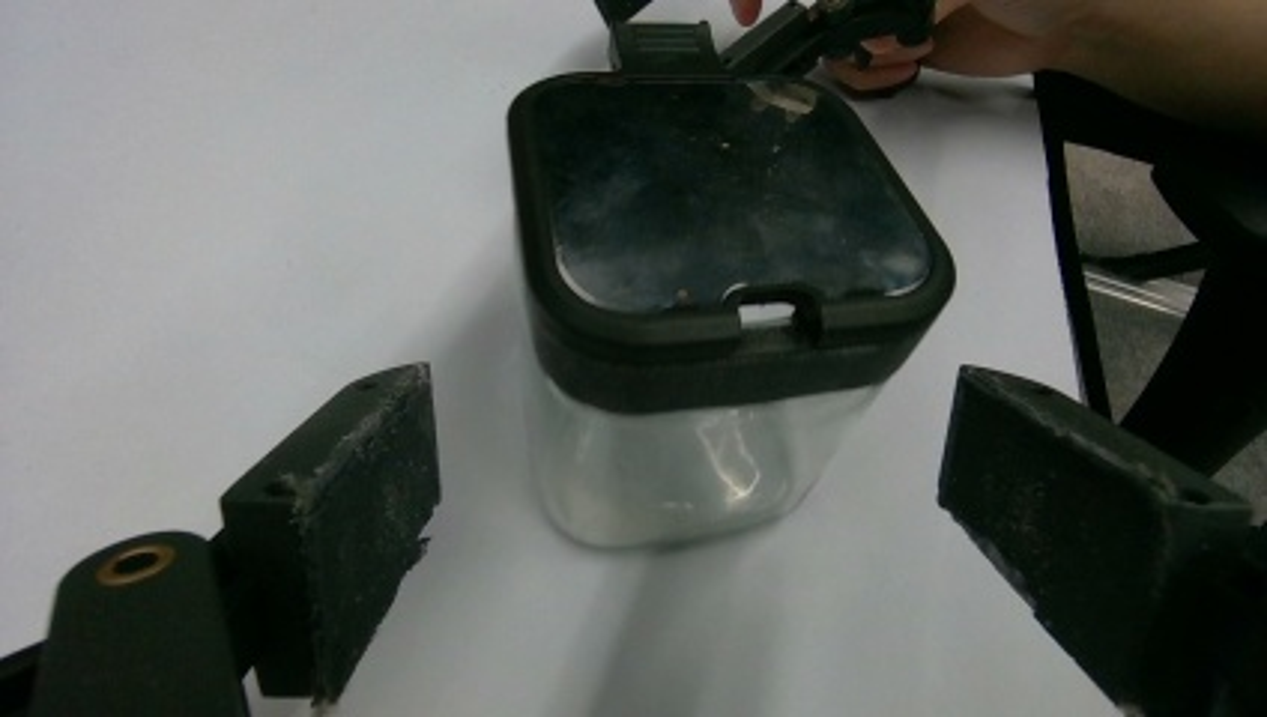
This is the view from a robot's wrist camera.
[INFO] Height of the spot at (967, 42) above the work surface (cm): 3.5
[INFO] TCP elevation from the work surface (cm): 7.0
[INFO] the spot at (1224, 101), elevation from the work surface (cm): 2.9
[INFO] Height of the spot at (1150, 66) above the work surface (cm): 3.9
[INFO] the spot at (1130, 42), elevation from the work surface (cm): 4.8
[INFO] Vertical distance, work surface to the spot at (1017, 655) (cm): 0.0
